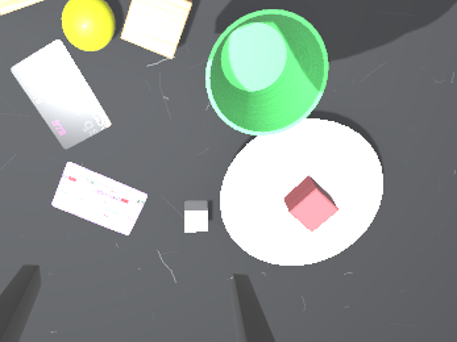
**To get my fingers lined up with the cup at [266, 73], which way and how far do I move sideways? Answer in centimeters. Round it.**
9 centimeters right.

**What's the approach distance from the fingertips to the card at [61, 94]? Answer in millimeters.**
~311 millimeters.

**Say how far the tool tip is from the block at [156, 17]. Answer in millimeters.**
~274 millimeters.

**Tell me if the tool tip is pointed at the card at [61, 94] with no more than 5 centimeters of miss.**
No.

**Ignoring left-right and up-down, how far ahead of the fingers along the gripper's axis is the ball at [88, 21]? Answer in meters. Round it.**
~0.27 meters.

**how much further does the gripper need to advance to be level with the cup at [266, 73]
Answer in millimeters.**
~307 millimeters.

